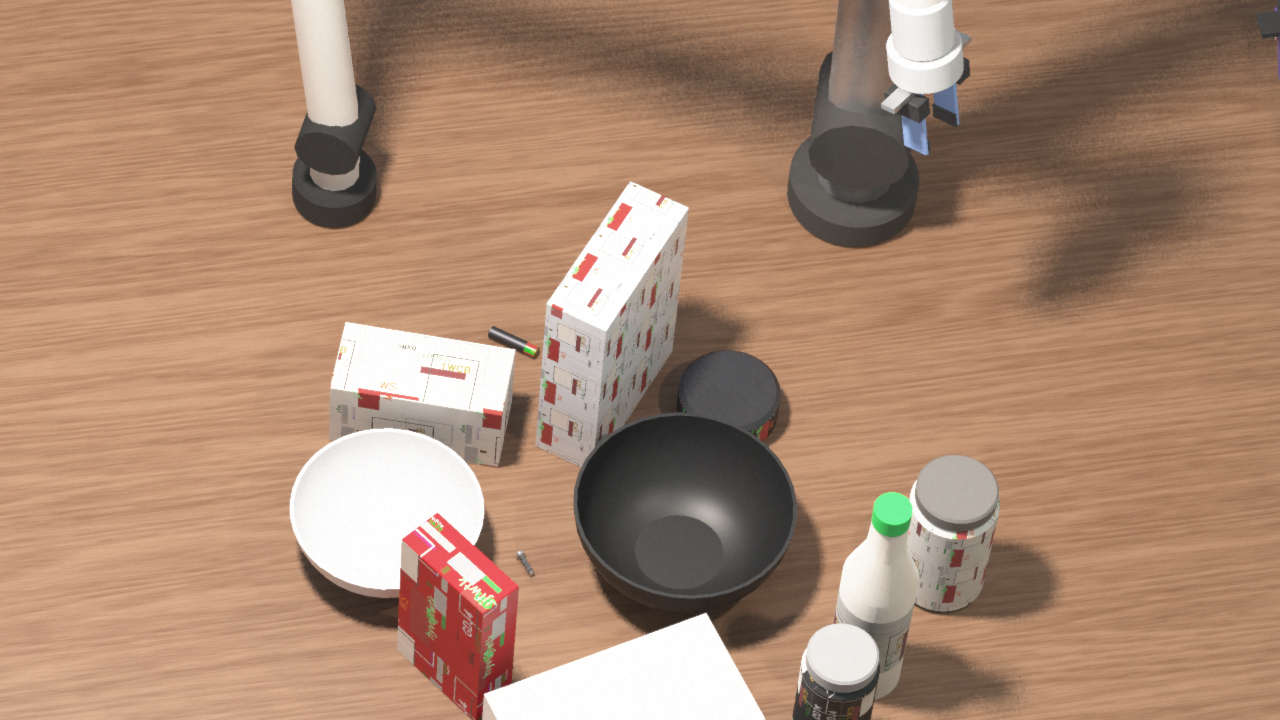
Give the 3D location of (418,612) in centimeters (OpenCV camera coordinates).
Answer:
(-17.4, 19.8, 376.8)

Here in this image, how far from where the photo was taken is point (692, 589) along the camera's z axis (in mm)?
3889

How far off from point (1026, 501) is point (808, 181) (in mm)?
351

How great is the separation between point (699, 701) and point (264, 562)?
389 millimetres

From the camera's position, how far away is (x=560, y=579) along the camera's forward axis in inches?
153.24

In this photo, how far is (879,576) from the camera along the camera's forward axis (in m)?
3.714

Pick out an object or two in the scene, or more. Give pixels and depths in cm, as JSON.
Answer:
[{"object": "bowl", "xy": [684, 511], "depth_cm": 393.3}]

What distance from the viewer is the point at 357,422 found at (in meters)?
3.931

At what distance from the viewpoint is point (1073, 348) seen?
159.91 inches

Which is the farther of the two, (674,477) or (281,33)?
(281,33)

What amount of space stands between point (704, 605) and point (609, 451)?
0.166 metres

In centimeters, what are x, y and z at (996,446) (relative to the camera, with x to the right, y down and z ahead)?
(29.7, 7.2, 399.7)

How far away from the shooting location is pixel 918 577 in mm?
3748

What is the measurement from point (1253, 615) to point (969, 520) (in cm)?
28.1

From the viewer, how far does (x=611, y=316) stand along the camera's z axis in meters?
3.803

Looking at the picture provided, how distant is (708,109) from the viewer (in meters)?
4.189
